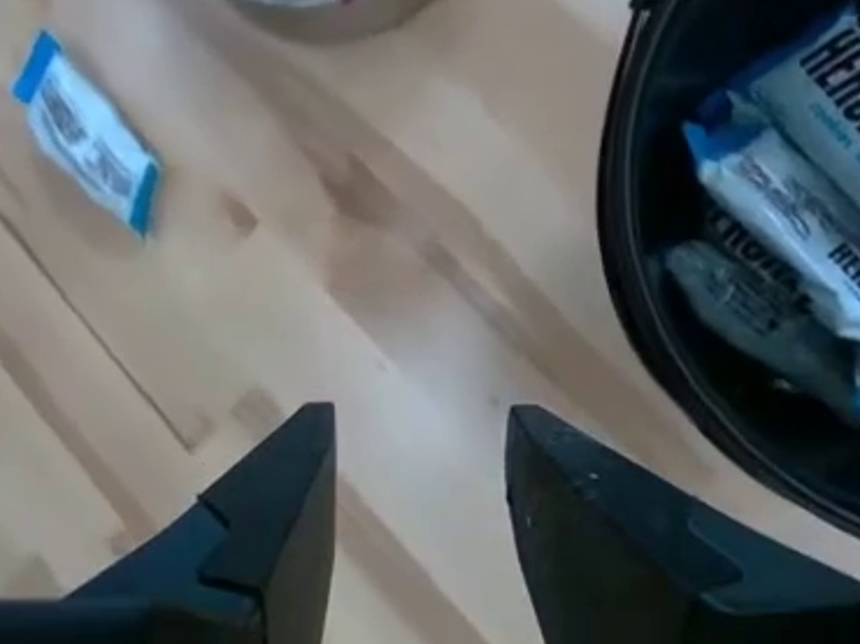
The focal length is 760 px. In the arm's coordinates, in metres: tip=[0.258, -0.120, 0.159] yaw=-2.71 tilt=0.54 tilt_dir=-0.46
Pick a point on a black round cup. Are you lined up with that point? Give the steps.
Black round cup: pixel (840, 277)
Spot straight below the gripper: (565, 392)
Error right in the picture ≈ 0.071 m
Error up in the picture ≈ 0.032 m
Picture right, in the arm's axes = (cos(yaw), sin(yaw)) = (cos(-2.71), sin(-2.71)) = (-0.908, -0.418)
Picture up, in the arm's axes = (-sin(yaw), cos(yaw)) = (0.418, -0.908)
Move = error right × picture right + error up × picture up = 0.071 × (-0.908, -0.418) + 0.032 × (0.418, -0.908) = (-0.051, -0.059) m
New position = tip + move = (0.258, -0.120) + (-0.051, -0.059) = (0.207, -0.179) m
Distance to move = √((-0.051)² + (-0.059)²) = 0.078 m
Lined up (within 0.02 m)? 0.078 ≥ 0.02, so no
